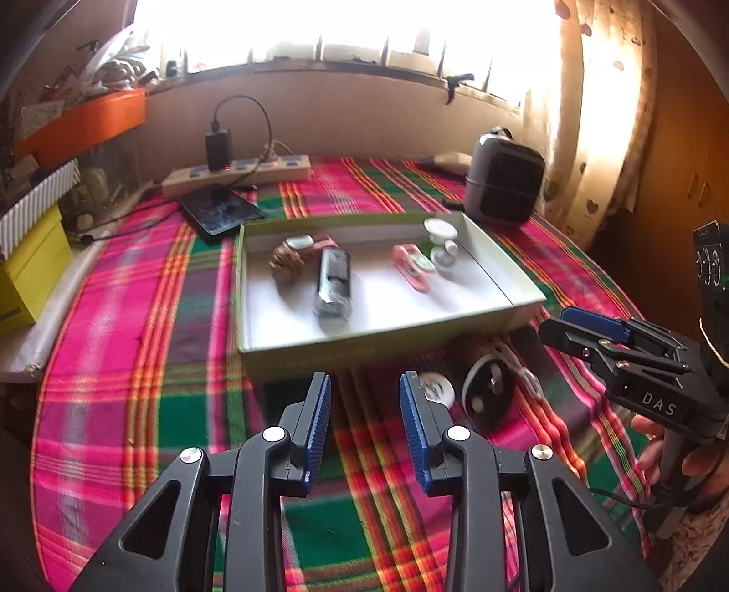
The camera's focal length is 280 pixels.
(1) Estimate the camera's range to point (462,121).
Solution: About 21.8 in.
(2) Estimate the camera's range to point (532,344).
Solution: About 8.6 in.
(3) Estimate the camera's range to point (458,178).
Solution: About 21.1 in.
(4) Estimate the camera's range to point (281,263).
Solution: About 8.4 in.
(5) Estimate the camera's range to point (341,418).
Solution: About 6.3 in.
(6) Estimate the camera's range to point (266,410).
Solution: About 6.2 in.
